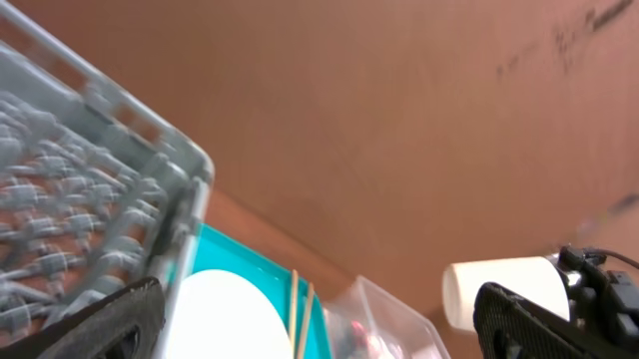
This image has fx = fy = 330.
Teleop check — nudging the hand 40 cm forward, would it still be short of the white plate at (227, 325)?
A. Yes
B. No

B. No

how far to strafe and how far to raise or lower to aim at the white plate at (227, 325)
A. 11.9 cm left, then 27.6 cm up
B. 11.9 cm right, then 27.6 cm down
C. 11.9 cm right, then 27.6 cm up
D. 11.9 cm left, then 27.6 cm down

D. 11.9 cm left, then 27.6 cm down

How far across, left or right, is the grey dish rack at (118, 166) from the jaws?
A. 25.9 cm left
B. 25.9 cm right

A. 25.9 cm left

Would moving the gripper 60 cm in its pointing direction leave it still before the grey dish rack at (118, 166)?
A. Yes
B. No

B. No

